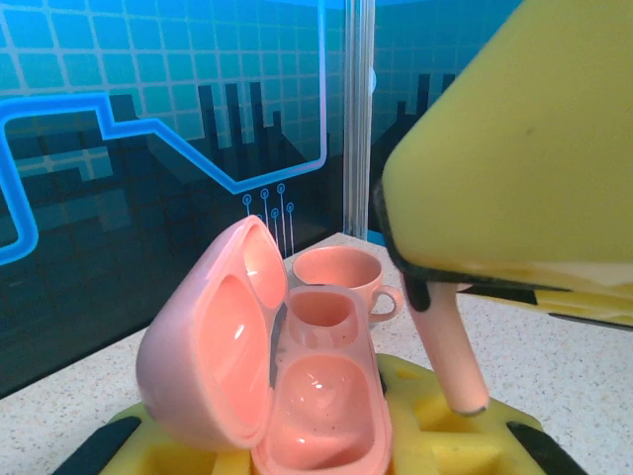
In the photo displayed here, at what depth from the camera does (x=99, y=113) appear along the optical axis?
41.8 cm

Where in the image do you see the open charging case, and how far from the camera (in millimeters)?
(312, 391), 68 millimeters

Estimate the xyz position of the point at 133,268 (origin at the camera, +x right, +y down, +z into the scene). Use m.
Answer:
(-0.234, 0.040, 0.488)

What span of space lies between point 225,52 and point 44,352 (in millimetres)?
429

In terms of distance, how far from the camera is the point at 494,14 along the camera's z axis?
1.786 feet

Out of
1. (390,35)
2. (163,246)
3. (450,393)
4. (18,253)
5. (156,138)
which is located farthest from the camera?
(390,35)

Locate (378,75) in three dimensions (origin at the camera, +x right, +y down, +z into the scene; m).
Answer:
(0.111, -0.290, 0.691)

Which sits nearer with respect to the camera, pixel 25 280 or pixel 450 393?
pixel 450 393

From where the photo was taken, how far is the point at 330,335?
0.281 ft

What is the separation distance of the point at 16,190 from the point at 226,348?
0.43 meters

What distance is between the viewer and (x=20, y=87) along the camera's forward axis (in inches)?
14.23

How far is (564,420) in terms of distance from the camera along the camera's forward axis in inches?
14.35

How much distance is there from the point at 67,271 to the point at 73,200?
8.2cm

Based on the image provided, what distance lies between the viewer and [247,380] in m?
0.06

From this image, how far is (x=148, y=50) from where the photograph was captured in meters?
0.44

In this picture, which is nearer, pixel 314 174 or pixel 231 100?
pixel 231 100

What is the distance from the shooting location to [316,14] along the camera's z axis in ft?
2.02

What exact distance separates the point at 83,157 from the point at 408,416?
460mm
